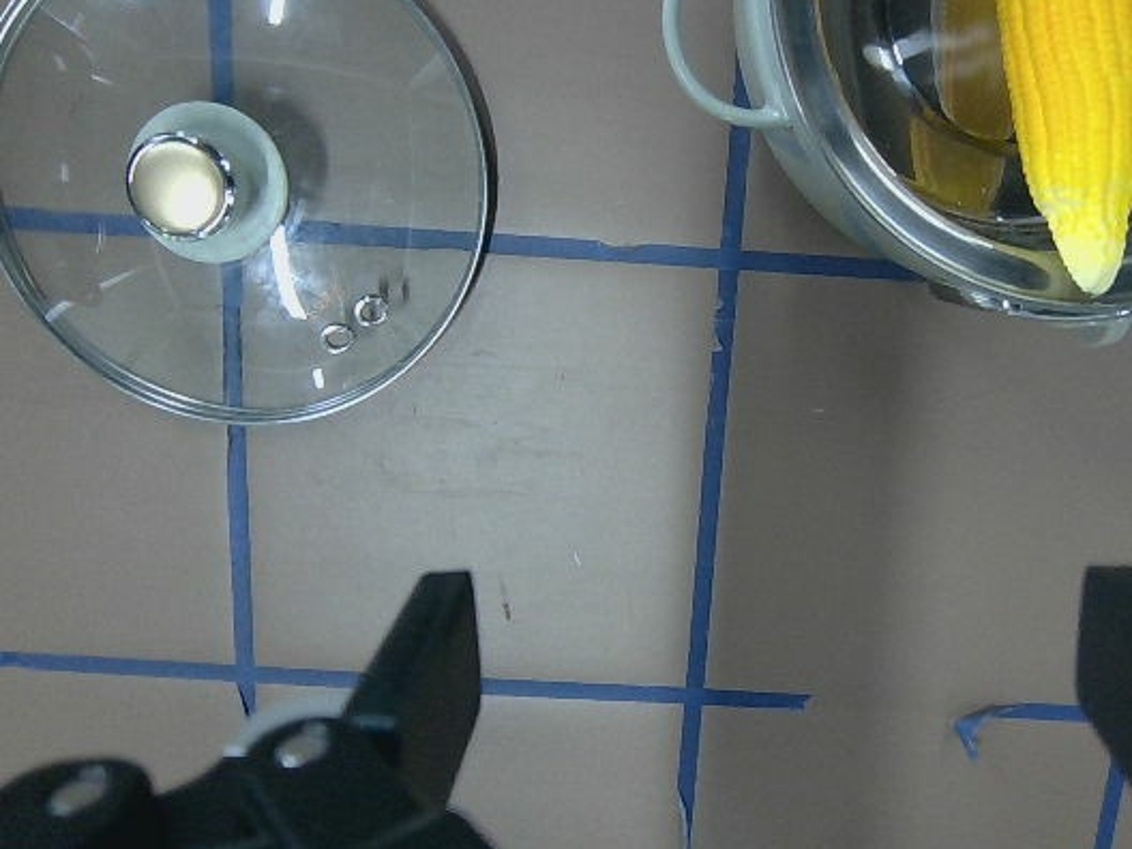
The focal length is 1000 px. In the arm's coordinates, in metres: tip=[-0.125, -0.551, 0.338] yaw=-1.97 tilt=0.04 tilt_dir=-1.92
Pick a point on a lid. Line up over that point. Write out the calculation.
Lid: at (249, 161)
Where the gripper would land: (713, 293)
Offset right in the picture ≈ -0.198 m
Offset up in the picture ≈ 0.068 m
Picture right, in the arm's axes = (cos(yaw), sin(yaw)) = (cos(-1.97), sin(-1.97)) = (-0.389, -0.921)
Picture up, in the arm's axes = (-sin(yaw), cos(yaw)) = (0.921, -0.389)
Move = offset right · picture right + offset up · picture up = -0.198 · (-0.389, -0.921) + 0.068 · (0.921, -0.389) = (0.140, 0.156) m
Goal = tip + move = (-0.125, -0.551) + (0.140, 0.156) = (0.015, -0.395) m
Length of the move = √(0.140² + 0.156²) = 0.210 m
Already lined up (within 0.02 m)? 0.210 ≥ 0.02, so no
